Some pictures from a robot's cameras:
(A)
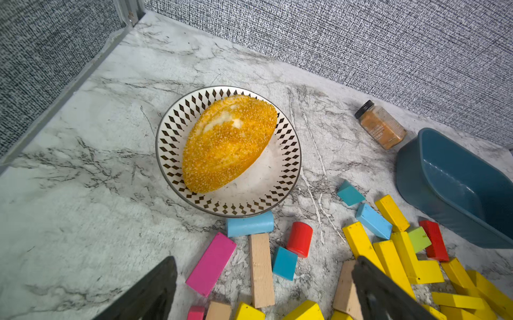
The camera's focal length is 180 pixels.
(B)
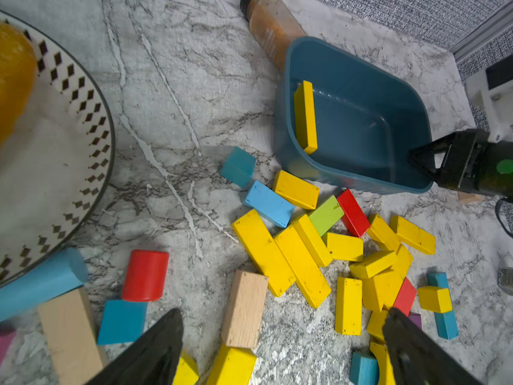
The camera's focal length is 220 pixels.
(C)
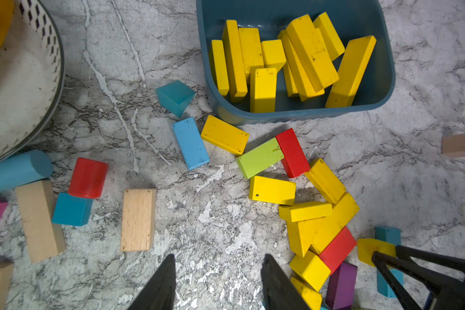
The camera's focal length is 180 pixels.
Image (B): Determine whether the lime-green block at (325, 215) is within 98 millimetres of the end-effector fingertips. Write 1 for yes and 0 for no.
0
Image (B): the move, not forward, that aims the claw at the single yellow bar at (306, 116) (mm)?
right 32 millimetres, up 51 millimetres
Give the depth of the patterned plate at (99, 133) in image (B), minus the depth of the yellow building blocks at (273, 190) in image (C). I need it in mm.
-53 millimetres
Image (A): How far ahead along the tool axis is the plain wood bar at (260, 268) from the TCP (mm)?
approximately 77 millimetres
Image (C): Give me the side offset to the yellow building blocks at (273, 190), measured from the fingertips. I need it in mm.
right 73 millimetres
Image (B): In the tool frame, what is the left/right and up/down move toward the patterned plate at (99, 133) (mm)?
left 148 millimetres, up 51 millimetres
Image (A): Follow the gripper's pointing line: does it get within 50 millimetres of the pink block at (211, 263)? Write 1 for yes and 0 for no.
0
